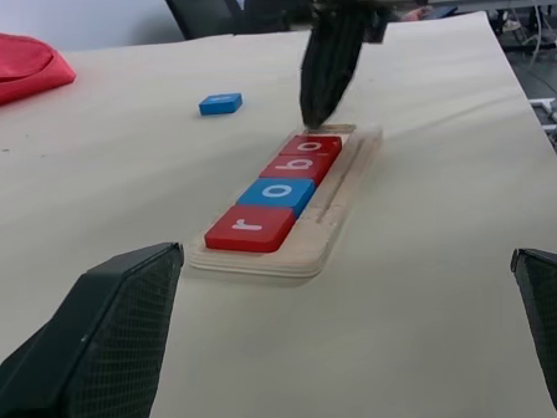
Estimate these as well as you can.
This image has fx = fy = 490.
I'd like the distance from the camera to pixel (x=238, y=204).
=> ~231 mm
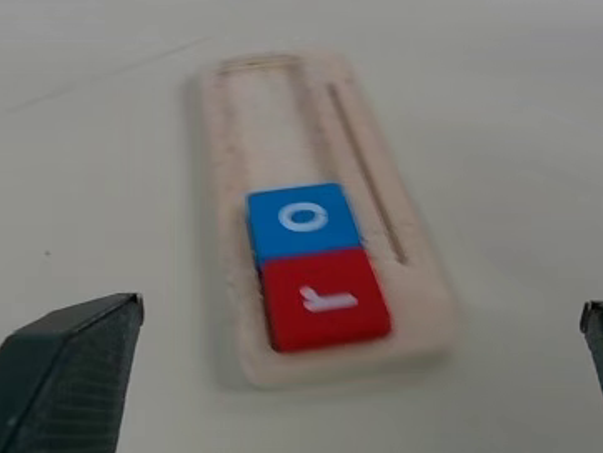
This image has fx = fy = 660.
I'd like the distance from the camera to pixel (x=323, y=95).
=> ~270 mm
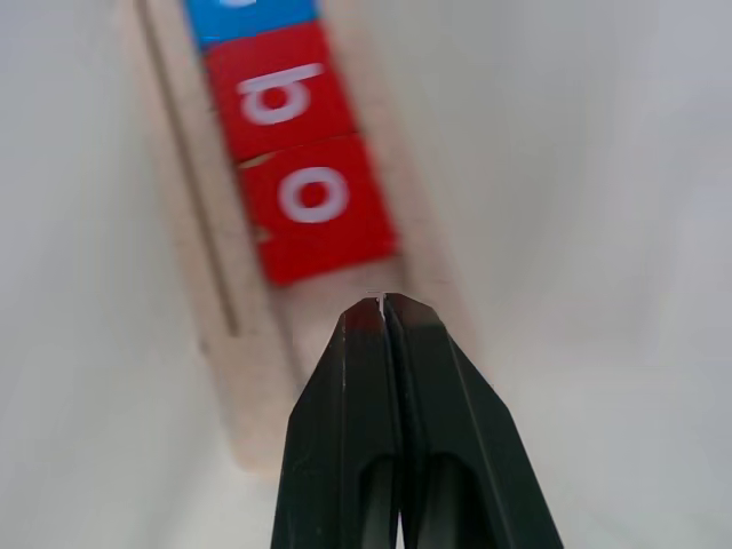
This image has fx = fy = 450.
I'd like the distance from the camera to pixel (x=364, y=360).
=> ~70 mm
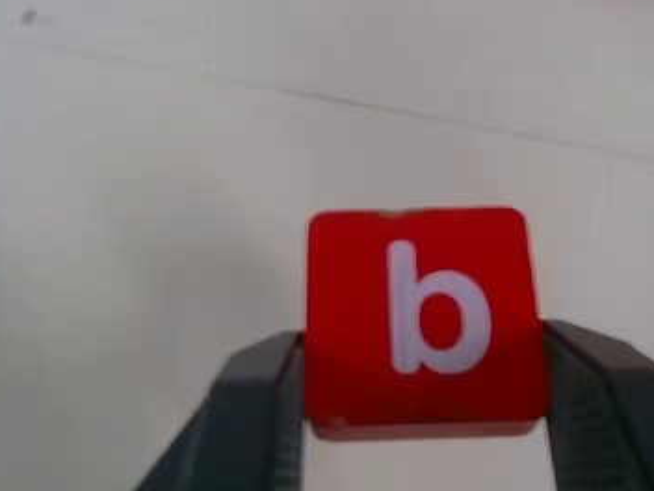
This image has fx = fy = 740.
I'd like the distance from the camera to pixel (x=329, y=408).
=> ~92 mm
